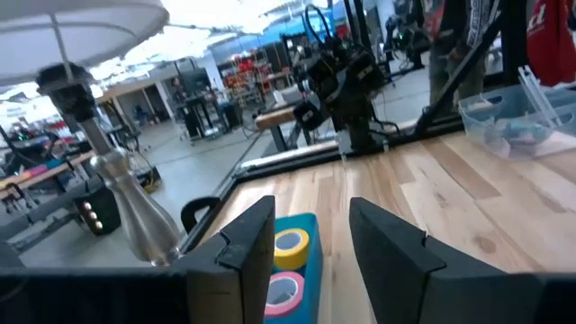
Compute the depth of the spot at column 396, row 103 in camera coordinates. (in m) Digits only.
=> 3.88
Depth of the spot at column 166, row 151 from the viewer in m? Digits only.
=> 5.57
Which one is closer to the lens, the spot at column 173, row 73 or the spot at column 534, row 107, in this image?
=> spot at column 534, row 107
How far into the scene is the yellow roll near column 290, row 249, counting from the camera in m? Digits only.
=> 0.39
